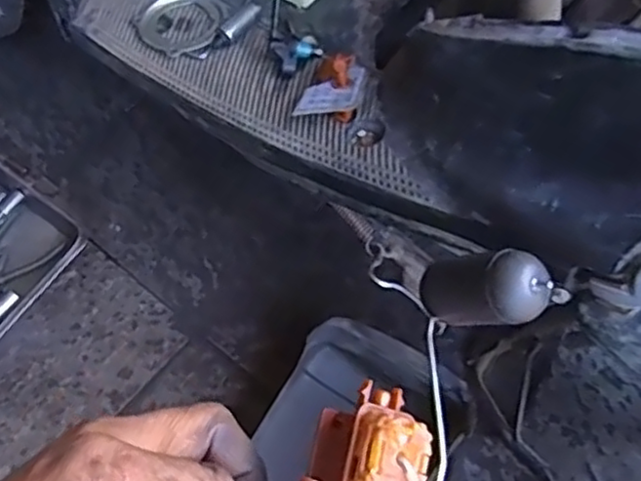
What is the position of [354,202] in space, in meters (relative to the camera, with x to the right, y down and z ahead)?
(0.025, -0.031, 0.563)

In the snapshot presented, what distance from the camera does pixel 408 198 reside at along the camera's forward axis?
51.1cm

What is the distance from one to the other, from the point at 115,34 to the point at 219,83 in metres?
0.13

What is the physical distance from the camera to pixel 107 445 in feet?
0.73

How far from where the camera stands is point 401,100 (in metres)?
0.56

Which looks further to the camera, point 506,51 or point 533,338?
point 533,338

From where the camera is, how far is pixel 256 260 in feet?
2.68

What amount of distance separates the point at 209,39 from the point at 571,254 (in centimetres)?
39.0

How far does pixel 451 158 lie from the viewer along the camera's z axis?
507 millimetres

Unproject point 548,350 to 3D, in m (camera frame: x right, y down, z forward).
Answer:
(0.250, 0.125, 0.803)

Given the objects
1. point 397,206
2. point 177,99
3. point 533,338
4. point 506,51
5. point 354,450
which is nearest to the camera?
point 354,450

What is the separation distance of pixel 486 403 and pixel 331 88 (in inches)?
15.80

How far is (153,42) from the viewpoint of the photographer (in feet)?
2.08

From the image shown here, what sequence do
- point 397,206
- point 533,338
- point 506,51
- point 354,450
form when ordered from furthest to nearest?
point 533,338
point 397,206
point 506,51
point 354,450

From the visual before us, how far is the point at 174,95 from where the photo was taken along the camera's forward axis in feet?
2.01

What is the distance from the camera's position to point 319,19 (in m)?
0.66

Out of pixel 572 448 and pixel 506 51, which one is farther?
pixel 572 448

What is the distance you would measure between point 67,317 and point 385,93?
1.472 feet

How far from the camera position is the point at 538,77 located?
0.42 m

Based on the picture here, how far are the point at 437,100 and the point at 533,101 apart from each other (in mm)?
91

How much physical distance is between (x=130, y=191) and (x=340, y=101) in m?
0.40

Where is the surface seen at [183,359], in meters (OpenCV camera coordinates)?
(-0.159, 0.137, 0.756)

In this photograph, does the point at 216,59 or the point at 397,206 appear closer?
the point at 397,206
